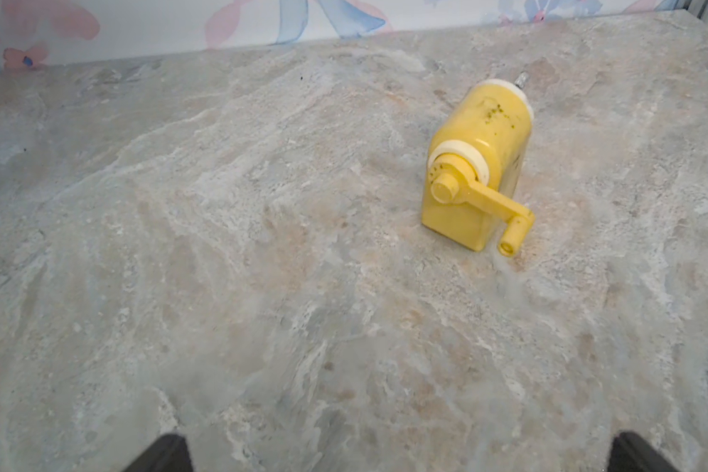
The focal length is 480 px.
Question: Give the lateral move that would center the gripper on the yellow sharpener. In millimeters, please. Digits only. Positive means right.
Answer: 43

Question: How far off is the yellow sharpener from whoever took this picture, in millimeters? Digits only.
Answer: 262

